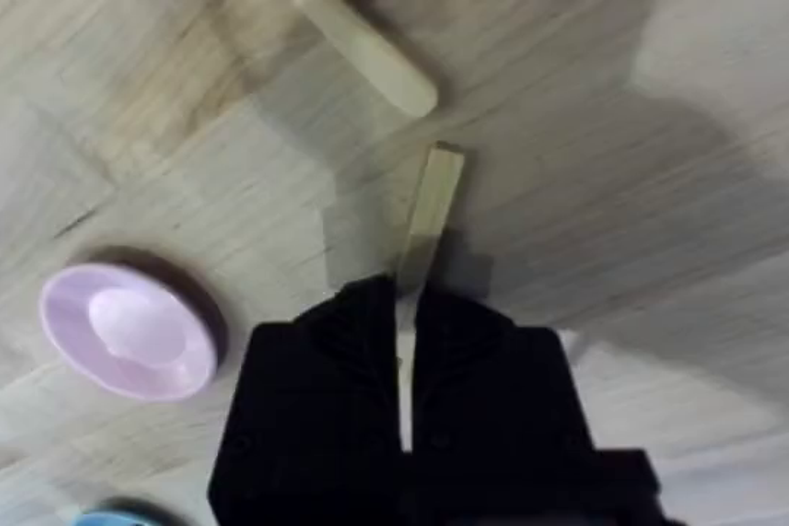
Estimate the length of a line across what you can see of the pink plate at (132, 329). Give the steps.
True span: about 7.8 cm
Edge pixels: (47, 282), (210, 383)
Span in the image = sqrt((210 - 47)^2 + (383 - 282)^2) = 192 px
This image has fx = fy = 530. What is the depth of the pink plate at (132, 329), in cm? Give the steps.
Depth = focal length * true span / span in the image = 530 * 7.8 / 192 = 21.5 cm
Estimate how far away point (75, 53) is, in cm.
17.6
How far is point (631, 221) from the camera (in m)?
0.179
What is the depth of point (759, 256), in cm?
17.9
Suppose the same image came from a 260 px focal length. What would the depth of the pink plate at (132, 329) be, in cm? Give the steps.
Depth = focal length * true span / span in the image = 260 * 7.8 / 192 = 10.6 cm
